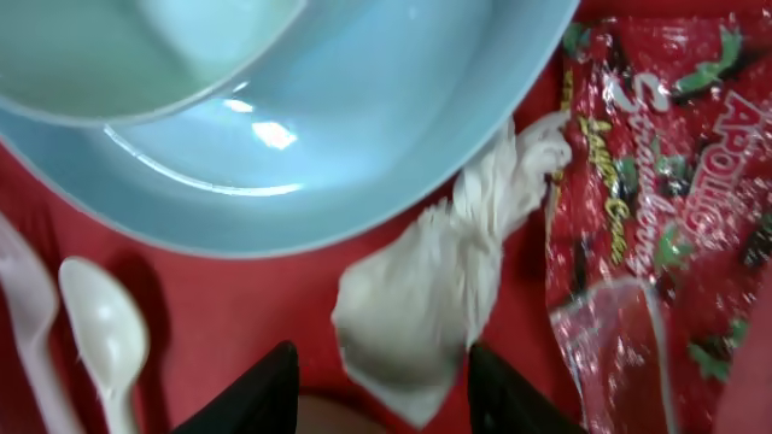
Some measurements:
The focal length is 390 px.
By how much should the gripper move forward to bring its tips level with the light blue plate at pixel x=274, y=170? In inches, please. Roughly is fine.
2in
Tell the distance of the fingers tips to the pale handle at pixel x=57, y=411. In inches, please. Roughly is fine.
6in
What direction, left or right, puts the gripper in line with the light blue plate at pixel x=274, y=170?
left
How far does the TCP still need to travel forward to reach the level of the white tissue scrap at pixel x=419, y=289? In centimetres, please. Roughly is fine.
1cm
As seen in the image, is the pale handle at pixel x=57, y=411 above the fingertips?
no
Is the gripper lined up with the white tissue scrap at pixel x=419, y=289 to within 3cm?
yes
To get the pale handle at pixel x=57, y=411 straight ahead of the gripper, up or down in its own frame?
down
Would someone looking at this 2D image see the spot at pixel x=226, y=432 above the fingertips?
no
